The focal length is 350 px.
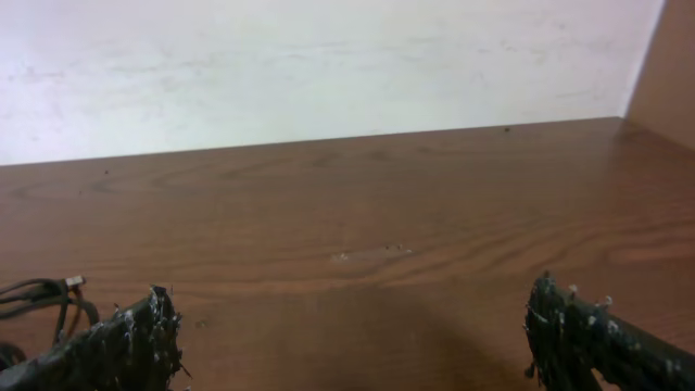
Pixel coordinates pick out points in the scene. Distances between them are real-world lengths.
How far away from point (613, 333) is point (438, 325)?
9.19 inches

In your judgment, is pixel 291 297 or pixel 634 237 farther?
pixel 634 237

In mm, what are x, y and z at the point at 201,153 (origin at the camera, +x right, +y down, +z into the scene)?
(-242, -68, 596)

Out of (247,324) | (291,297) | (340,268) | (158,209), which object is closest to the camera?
(247,324)

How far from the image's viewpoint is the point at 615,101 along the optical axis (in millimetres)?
623

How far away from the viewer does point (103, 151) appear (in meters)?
0.599

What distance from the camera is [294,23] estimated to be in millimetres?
524

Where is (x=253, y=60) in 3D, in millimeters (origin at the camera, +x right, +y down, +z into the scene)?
(-141, -207, 545)

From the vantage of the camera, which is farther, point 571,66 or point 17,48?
point 571,66

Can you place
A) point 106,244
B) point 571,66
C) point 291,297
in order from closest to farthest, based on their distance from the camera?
point 291,297 < point 106,244 < point 571,66

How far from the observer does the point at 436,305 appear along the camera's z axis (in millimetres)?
300

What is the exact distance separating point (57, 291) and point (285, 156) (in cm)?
33.2

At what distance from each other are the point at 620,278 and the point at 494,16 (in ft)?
1.367

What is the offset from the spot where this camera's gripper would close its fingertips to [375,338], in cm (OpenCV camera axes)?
(2.4, 7.9, 18.1)

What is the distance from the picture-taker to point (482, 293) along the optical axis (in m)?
0.307

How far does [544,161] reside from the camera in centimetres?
50.8

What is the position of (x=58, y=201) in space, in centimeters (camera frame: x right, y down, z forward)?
(-40.0, 1.1, 48.7)

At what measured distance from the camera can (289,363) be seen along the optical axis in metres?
0.262

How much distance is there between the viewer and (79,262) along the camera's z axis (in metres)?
0.375

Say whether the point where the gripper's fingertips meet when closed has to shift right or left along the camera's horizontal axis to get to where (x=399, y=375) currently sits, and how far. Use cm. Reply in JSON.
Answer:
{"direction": "right", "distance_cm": 3.9}

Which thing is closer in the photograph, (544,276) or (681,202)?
(544,276)

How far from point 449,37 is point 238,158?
0.386m

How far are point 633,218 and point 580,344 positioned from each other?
0.411 m

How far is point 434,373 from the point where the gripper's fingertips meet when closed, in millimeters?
191

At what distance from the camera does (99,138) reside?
0.587m

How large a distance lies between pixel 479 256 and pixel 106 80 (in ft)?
1.934

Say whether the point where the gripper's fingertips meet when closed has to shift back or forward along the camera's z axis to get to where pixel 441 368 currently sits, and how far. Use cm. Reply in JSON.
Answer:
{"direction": "forward", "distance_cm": 15.6}
